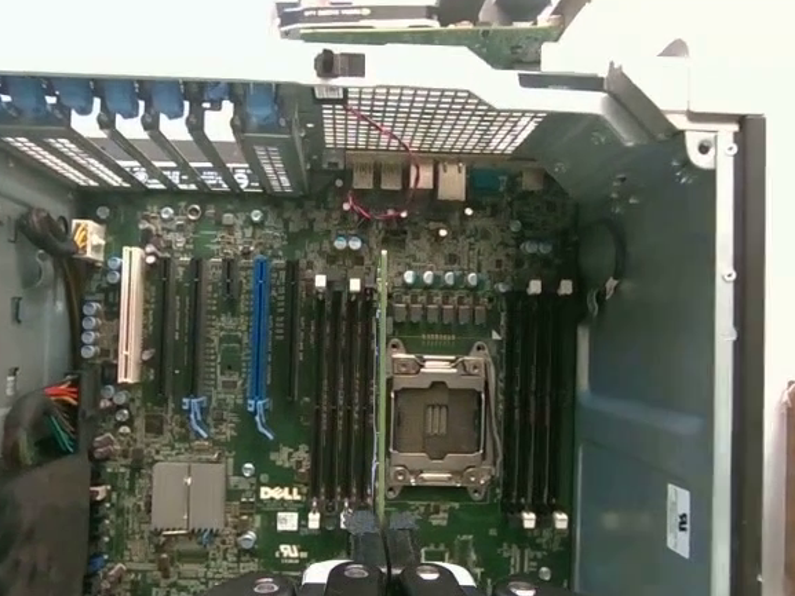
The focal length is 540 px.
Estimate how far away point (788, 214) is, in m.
0.21
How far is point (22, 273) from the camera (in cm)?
29.7
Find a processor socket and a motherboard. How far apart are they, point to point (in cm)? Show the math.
Processor socket: at (441, 424), depth ≈ 35.1 cm
Motherboard: at (343, 362), depth ≈ 35.1 cm
Offset in the image plane ≈ 7.5 cm
Depth offset = 35.1 - 35.1 = 0.0 cm
Distance = √(offset in the image plane² + depth offset²) = √(7.5² + 0.0²) = 7.5 cm
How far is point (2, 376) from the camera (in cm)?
28.0
